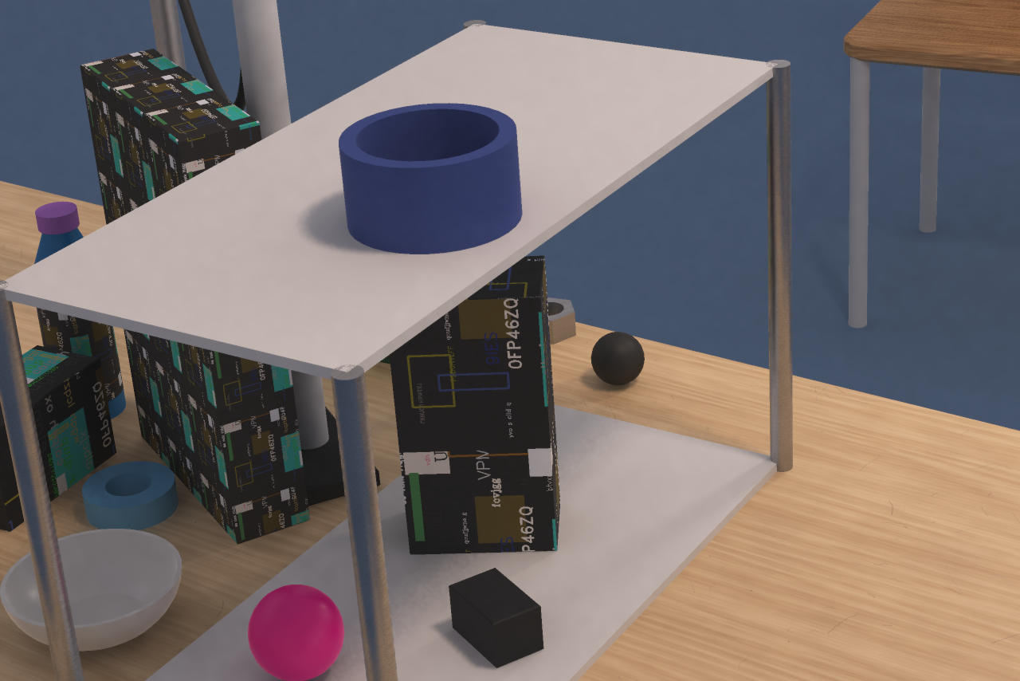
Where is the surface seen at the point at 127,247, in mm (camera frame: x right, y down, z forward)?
(-204, -49, 1107)

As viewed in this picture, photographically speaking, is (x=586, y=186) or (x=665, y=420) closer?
(x=586, y=186)

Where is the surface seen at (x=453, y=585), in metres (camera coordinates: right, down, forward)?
(-0.034, 0.148, 1.253)

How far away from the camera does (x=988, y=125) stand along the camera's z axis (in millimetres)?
3906

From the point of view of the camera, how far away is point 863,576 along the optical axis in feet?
4.267

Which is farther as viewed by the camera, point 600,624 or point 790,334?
point 790,334

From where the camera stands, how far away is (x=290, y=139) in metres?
1.237

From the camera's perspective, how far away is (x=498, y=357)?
1.278 m

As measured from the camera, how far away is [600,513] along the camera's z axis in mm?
1378

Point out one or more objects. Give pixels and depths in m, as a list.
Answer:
- block (496,617): 1.219 m
- ball (617,358): 1.526 m

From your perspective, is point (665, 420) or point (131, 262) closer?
point (131, 262)

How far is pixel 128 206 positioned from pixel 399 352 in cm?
23.7

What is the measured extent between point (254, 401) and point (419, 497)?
12.6 cm

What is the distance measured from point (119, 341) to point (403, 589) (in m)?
0.467

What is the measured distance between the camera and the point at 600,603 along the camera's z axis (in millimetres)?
1283

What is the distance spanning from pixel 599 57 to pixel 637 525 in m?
0.305

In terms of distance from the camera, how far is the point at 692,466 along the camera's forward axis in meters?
1.424

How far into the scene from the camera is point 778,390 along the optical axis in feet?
4.574
